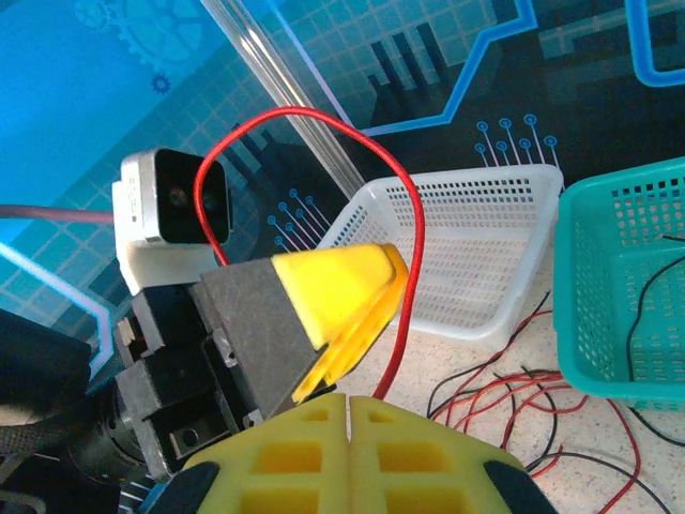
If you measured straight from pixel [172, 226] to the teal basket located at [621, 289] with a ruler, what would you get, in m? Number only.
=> 0.494
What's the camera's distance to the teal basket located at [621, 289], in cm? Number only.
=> 47.6
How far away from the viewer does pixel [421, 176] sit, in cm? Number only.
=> 66.2
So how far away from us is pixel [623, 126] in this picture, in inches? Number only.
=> 20.2
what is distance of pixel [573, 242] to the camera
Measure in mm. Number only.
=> 438
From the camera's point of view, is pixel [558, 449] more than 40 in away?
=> No.
